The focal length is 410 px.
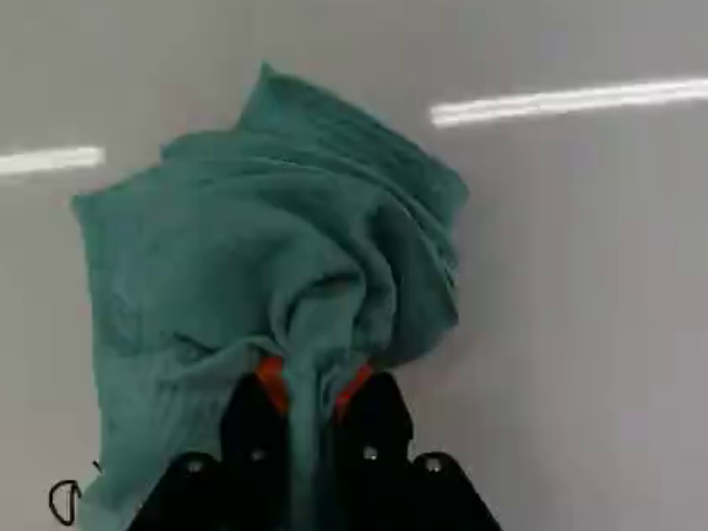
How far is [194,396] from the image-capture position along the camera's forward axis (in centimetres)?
14.3

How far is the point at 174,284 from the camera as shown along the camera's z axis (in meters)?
0.146

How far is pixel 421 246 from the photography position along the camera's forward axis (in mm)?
161

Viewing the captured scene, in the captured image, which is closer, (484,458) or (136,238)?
(136,238)

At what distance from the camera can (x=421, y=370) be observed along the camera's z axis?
8.13 inches

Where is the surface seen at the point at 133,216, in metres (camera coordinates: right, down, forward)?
(-0.092, -0.021, 0.162)

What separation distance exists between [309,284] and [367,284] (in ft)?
0.072

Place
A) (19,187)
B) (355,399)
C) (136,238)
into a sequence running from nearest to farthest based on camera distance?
(355,399)
(136,238)
(19,187)

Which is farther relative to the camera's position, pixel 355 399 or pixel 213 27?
pixel 213 27

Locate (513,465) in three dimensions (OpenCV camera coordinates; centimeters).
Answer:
(8.0, 10.1, 20.6)

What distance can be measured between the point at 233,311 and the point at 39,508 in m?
0.173

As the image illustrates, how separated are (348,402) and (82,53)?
231 mm

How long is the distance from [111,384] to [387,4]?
22.9cm

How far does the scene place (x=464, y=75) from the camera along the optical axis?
0.732ft

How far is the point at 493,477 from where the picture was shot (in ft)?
0.671

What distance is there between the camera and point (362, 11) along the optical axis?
22.2 cm

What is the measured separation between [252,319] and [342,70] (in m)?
0.146

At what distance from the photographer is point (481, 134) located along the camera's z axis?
22.1 cm

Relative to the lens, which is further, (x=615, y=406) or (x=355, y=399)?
(x=615, y=406)

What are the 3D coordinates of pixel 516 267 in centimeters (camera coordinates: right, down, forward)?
(8.2, 0.2, 21.5)

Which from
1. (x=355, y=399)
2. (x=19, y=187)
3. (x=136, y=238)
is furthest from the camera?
(x=19, y=187)

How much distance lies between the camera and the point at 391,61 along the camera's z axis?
22.1cm

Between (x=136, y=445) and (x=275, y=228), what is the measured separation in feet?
0.329
